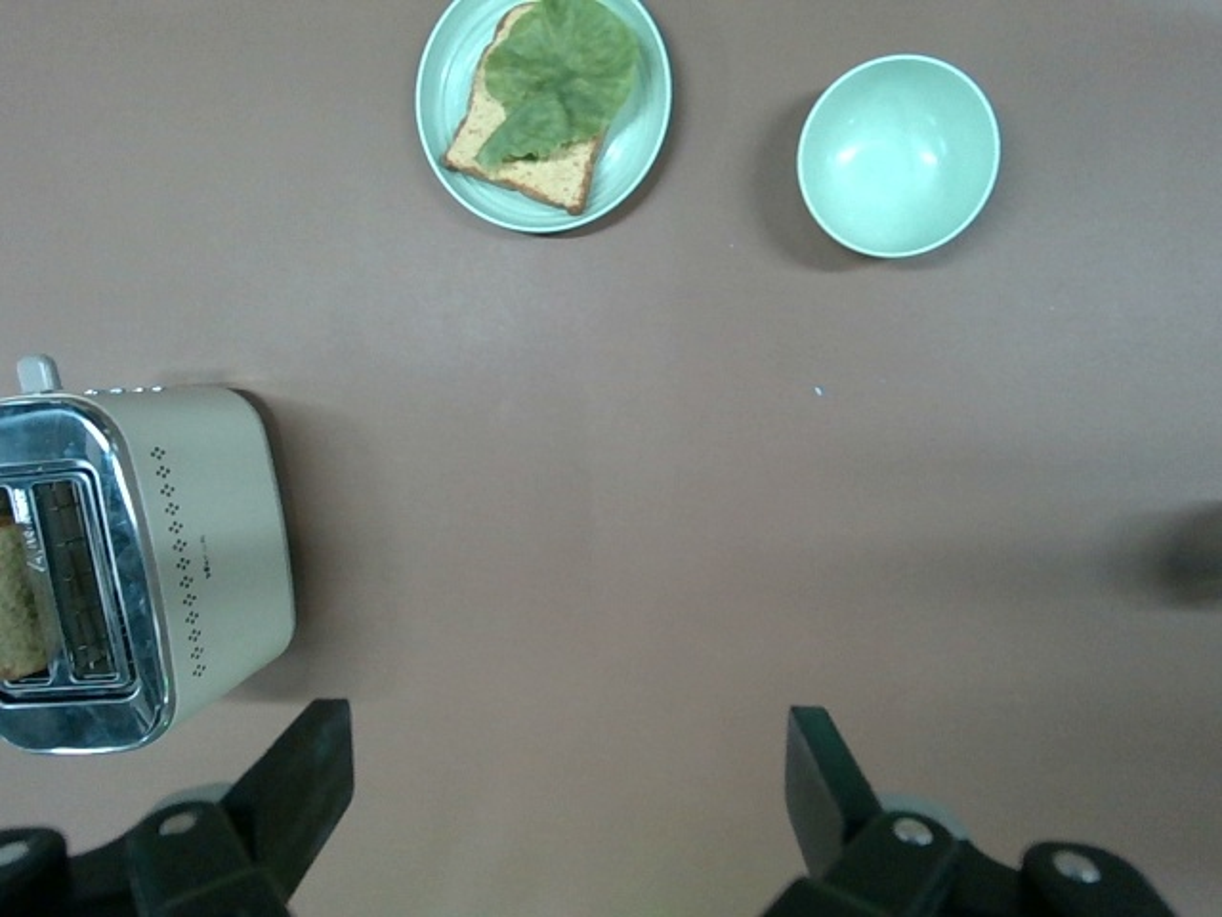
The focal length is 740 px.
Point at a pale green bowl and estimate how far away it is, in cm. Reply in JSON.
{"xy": [896, 155], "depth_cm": 54.5}
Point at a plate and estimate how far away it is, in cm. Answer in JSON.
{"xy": [632, 165], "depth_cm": 56.7}
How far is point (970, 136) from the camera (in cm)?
51.3
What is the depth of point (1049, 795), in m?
0.61
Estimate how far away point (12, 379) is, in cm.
67.3
